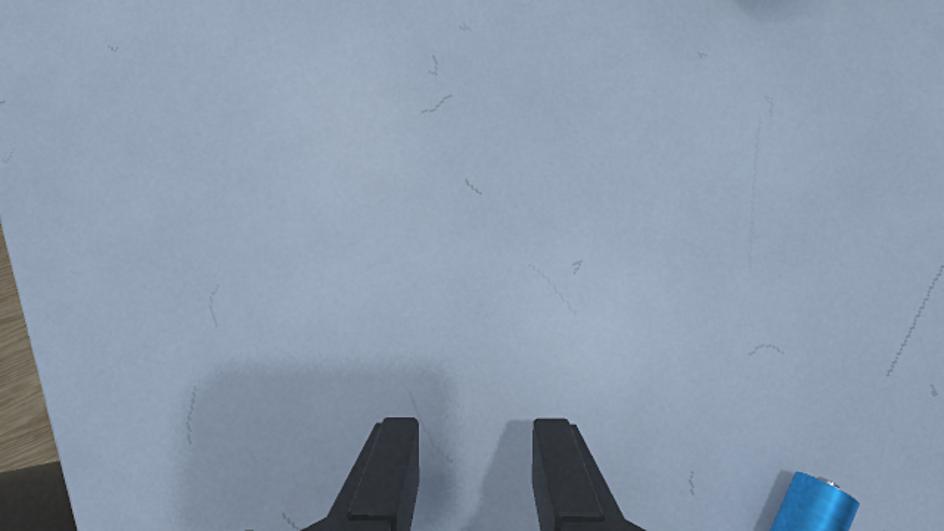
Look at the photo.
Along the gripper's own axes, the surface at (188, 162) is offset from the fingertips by 8.6 cm left, 6.7 cm up and 4.8 cm forward.
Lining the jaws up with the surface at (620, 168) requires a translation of 4.2 cm right and 6.5 cm up.
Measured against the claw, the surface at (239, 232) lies left.
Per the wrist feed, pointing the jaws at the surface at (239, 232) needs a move up.
